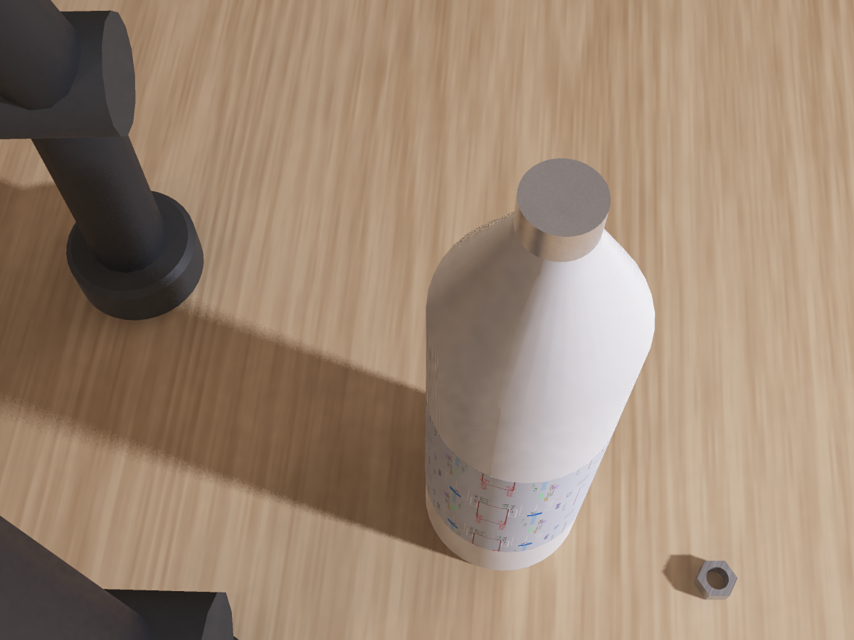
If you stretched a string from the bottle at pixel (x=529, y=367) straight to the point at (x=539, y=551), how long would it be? about 22.6 cm
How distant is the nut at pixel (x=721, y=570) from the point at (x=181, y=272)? about 35.9 cm
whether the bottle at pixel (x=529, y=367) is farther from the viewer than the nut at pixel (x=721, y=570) no
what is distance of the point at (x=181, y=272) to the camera about 65.0 cm
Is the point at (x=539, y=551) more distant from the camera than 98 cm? no
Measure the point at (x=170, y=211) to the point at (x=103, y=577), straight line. about 22.3 cm
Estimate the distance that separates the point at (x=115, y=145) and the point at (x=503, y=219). about 26.0 cm
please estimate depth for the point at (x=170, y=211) about 66.6 cm
